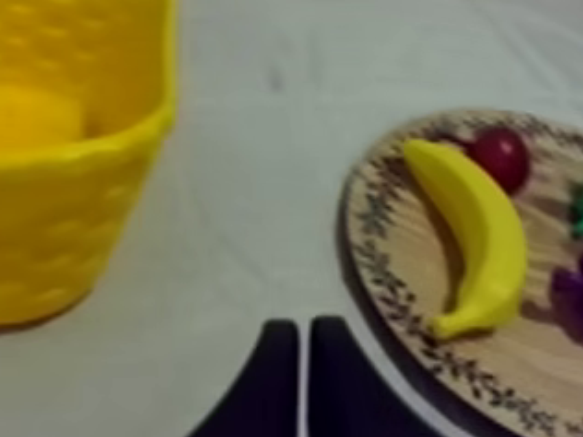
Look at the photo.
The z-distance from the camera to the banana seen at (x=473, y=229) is 410 millimetres.
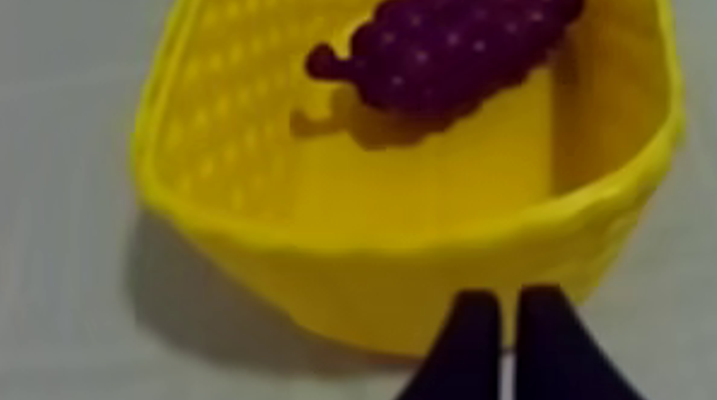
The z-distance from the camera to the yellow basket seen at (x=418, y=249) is 275 millimetres.
